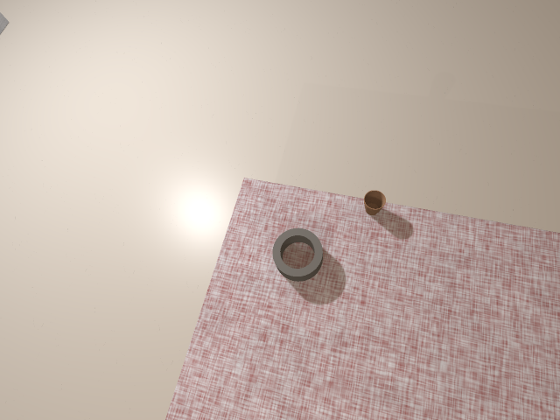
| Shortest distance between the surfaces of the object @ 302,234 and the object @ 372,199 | 5 inches |
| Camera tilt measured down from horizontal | 65 deg |
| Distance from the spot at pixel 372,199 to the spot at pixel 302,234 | 8 inches |
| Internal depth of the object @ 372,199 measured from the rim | 2 inches |
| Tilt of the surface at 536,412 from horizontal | 0 deg |
